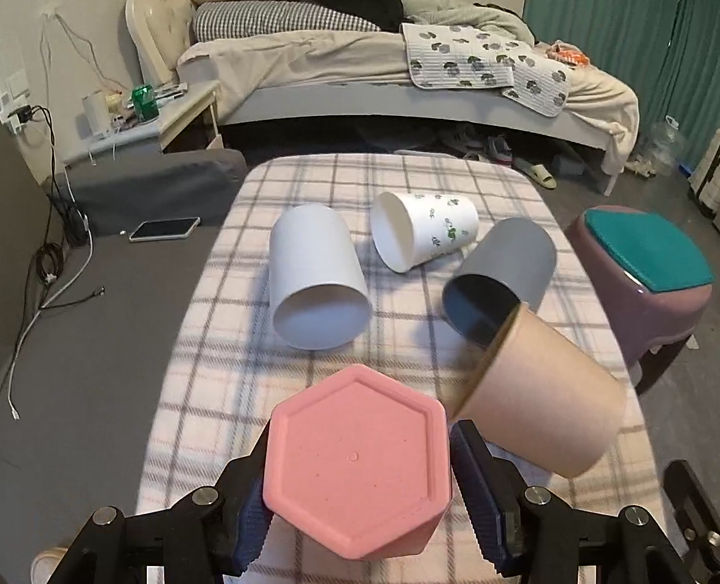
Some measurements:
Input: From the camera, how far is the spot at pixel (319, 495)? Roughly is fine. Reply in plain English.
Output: Somewhere near 7cm.
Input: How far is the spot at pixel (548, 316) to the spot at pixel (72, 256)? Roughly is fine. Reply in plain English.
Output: About 97cm, straight-line.
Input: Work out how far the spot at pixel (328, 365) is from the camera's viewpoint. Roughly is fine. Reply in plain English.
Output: About 26cm.
